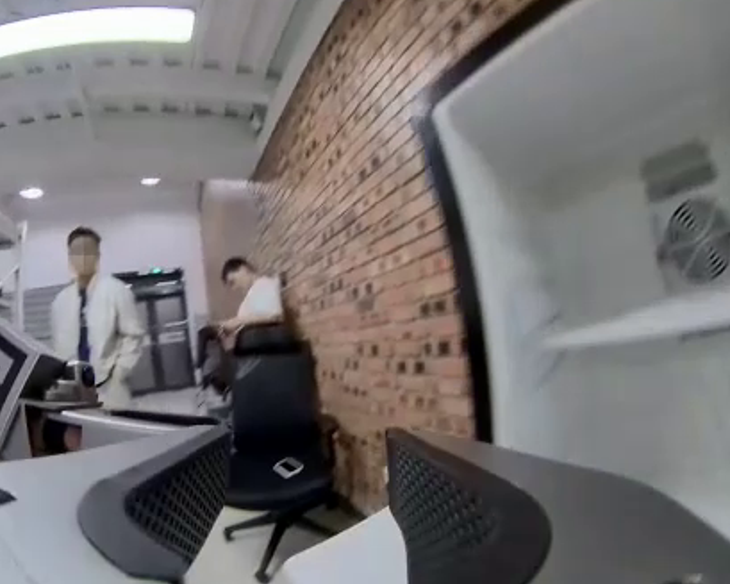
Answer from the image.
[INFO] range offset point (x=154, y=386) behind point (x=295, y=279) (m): 2.94
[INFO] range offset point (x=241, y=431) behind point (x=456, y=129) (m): 1.06
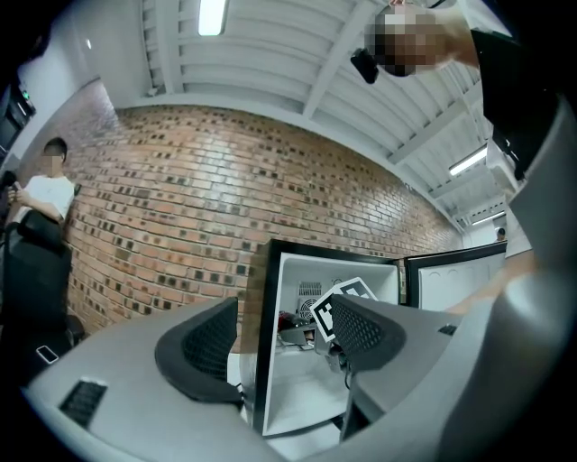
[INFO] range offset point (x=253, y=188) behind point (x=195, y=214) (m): 0.16
